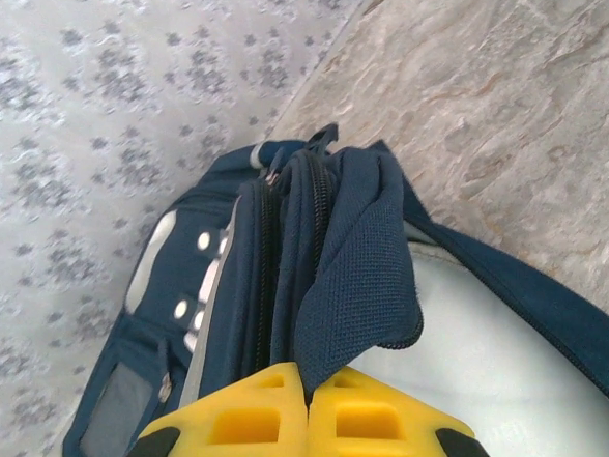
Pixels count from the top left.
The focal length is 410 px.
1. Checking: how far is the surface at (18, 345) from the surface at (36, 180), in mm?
173 mm
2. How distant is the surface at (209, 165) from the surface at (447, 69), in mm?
267 mm
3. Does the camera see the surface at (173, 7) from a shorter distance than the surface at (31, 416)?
Yes
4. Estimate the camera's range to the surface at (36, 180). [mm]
341 mm
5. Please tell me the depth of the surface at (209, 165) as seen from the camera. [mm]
458 mm
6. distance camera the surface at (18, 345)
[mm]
392 mm
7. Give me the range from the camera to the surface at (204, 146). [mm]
443 mm
